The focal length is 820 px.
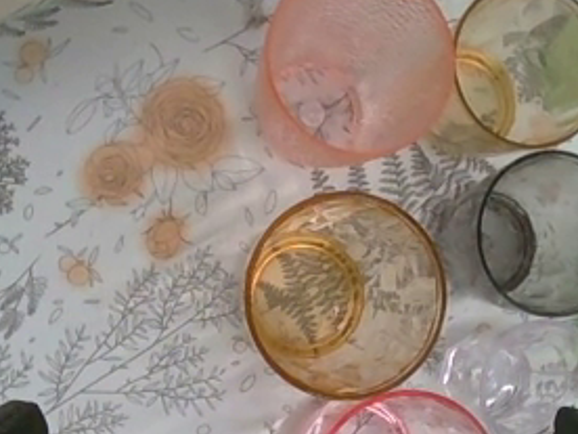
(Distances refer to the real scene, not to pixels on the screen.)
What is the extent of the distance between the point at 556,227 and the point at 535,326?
0.056m

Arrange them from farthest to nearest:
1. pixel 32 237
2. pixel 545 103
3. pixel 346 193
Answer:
pixel 545 103 → pixel 32 237 → pixel 346 193

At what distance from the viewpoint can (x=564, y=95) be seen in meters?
0.402

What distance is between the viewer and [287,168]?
1.381ft

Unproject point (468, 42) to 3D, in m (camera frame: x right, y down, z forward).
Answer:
(0.089, -0.085, 0.418)

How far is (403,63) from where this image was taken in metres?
0.377

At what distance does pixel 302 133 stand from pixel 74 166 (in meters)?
0.132

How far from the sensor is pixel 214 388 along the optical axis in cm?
40.2

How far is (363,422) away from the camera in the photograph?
0.411m

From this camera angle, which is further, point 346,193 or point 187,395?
point 187,395

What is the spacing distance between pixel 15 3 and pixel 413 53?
0.538ft

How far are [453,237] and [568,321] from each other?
3.77 inches

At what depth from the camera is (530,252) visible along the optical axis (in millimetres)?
434

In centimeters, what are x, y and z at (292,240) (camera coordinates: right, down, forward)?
(0.2, 1.2, 41.2)

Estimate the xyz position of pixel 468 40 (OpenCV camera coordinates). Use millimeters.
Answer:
(88, -85, 413)

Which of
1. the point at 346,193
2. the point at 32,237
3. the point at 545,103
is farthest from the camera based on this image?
the point at 545,103

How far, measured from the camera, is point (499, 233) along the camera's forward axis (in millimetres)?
434

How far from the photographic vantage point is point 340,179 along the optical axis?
424 millimetres

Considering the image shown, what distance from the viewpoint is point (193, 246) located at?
1.336ft

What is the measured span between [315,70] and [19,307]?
0.187 meters

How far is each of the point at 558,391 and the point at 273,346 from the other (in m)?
0.160

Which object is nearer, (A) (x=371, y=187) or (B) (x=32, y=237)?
(B) (x=32, y=237)

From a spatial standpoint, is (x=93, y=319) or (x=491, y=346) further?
(x=491, y=346)
